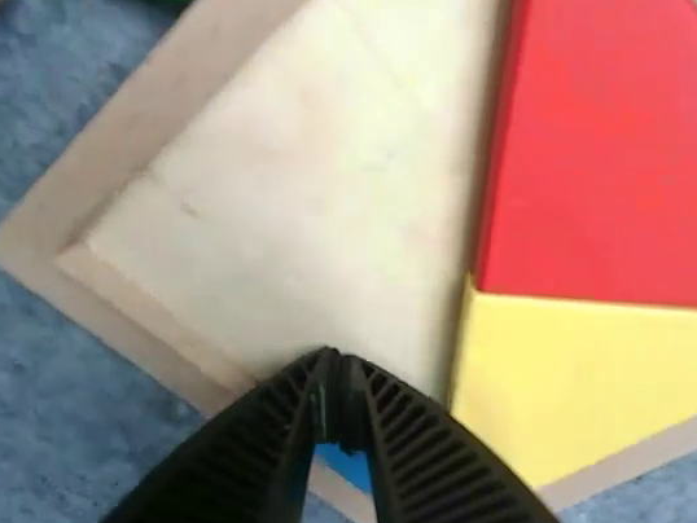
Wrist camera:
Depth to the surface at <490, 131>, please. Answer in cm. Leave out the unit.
9.1
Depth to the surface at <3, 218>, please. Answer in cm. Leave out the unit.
11.3
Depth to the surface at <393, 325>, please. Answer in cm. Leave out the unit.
11.3
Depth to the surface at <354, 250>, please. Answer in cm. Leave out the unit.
10.6
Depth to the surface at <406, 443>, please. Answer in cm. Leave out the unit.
9.8
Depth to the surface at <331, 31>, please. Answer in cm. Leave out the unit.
8.6
